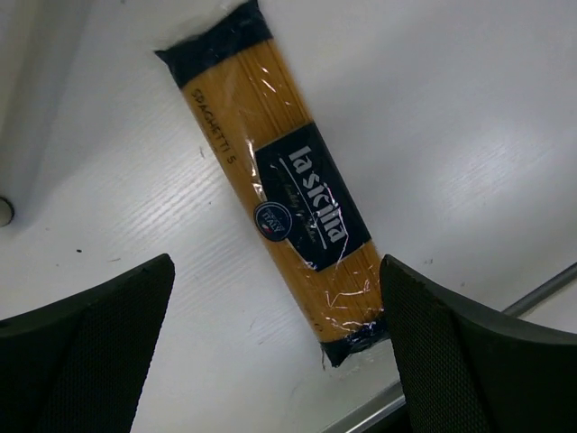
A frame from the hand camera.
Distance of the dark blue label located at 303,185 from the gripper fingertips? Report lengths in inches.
4.6 inches.

